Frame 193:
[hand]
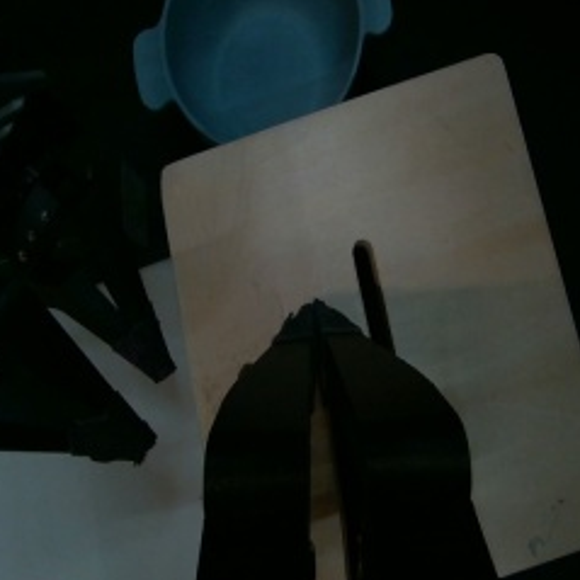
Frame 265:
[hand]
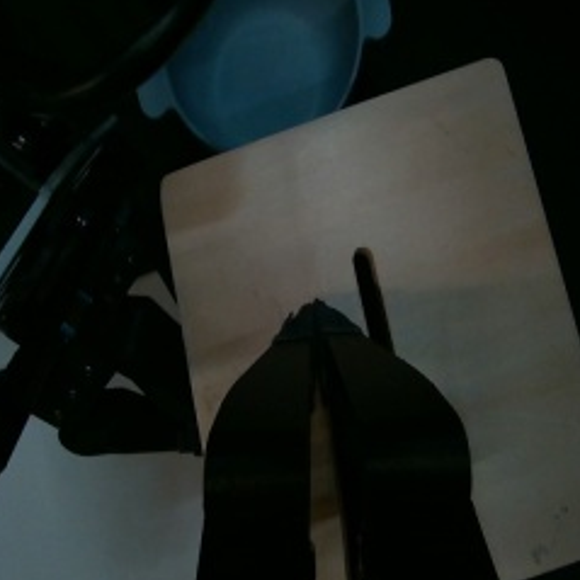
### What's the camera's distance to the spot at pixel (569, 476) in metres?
approximately 0.131 meters

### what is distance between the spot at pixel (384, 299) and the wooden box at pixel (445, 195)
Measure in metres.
approximately 0.037 meters

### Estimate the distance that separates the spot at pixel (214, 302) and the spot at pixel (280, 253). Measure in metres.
approximately 0.027 meters

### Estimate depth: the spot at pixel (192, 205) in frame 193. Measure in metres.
approximately 0.147 meters

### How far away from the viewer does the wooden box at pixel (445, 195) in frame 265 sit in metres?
approximately 0.138 meters

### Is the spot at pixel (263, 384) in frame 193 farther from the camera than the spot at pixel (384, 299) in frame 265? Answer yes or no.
no

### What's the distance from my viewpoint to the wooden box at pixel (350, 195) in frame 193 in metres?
approximately 0.145 meters

